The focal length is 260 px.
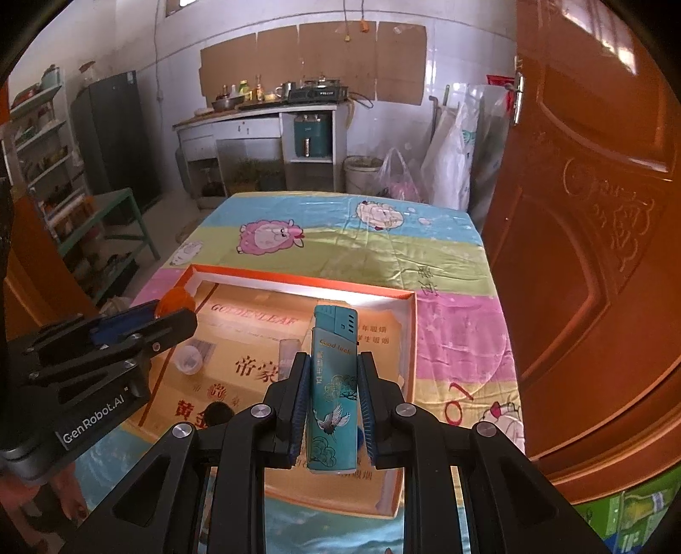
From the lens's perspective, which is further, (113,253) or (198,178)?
(198,178)

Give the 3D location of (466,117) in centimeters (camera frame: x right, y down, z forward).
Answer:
(60.6, -80.8, 90.8)

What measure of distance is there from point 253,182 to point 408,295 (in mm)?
1693

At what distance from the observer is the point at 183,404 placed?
22.1cm

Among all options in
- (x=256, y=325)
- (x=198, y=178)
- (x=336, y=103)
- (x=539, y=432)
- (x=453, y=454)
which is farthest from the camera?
(x=198, y=178)

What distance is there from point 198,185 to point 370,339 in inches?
81.75

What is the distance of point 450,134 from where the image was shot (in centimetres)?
98.2

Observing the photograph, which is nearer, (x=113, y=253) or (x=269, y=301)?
(x=269, y=301)

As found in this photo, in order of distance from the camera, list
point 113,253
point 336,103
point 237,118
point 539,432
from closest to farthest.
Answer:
point 539,432 < point 336,103 < point 237,118 < point 113,253

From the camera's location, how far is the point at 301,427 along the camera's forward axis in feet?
0.28

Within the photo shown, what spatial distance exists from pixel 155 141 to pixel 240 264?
2724 mm

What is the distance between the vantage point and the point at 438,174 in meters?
1.15

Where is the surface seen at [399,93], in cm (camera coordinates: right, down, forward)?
(44.3, -139.1, 142.0)

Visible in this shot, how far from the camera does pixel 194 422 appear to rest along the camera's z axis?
20.9 centimetres

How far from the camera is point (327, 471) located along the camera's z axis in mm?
93

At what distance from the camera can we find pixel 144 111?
1580 millimetres

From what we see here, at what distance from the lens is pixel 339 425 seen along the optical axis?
4.03 inches

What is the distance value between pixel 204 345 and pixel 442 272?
32.6 cm

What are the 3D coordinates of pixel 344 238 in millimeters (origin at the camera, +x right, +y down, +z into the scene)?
(13, -85, 411)

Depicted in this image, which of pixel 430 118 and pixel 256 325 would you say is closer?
pixel 256 325

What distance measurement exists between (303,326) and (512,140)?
2.862ft

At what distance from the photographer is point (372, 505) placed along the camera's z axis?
16.1 cm

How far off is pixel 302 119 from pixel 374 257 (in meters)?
1.44
